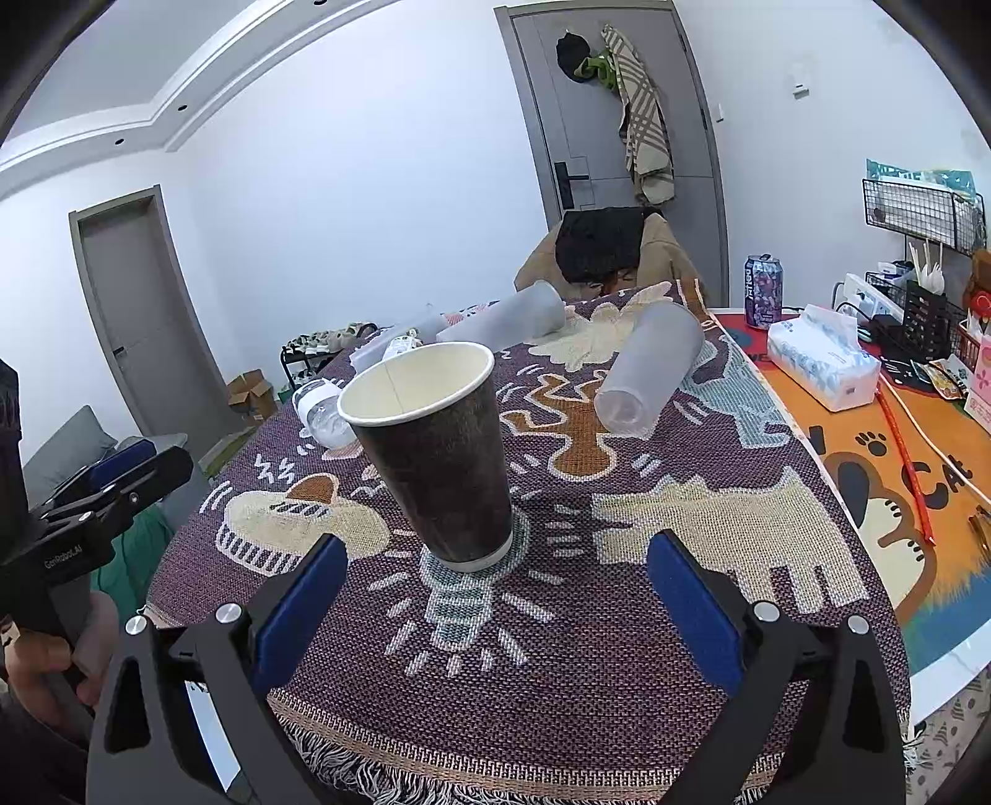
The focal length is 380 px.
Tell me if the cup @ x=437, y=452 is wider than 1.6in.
Yes.

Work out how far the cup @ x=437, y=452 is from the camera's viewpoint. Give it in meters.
0.184m.

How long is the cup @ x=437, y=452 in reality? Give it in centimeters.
13.6cm.

